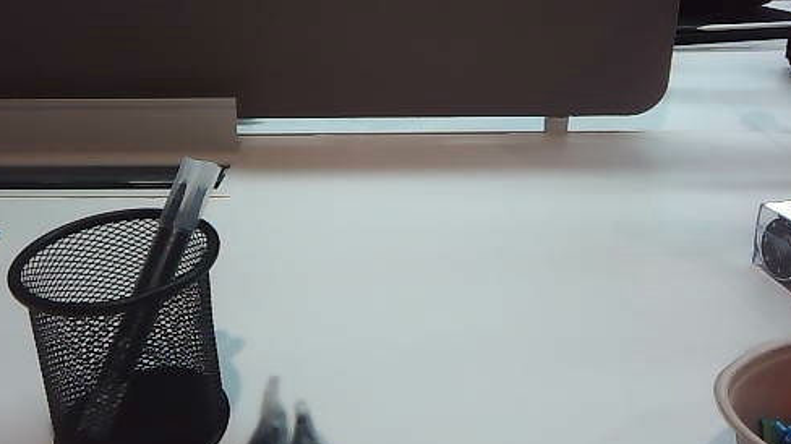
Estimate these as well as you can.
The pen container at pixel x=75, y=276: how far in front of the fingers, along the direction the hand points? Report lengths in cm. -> I'd say 21.4 cm.
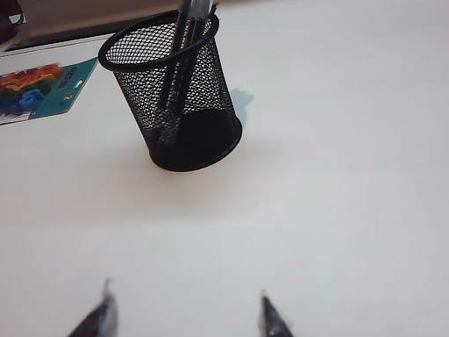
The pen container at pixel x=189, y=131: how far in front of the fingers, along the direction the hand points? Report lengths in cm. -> I'd say 20.1 cm.
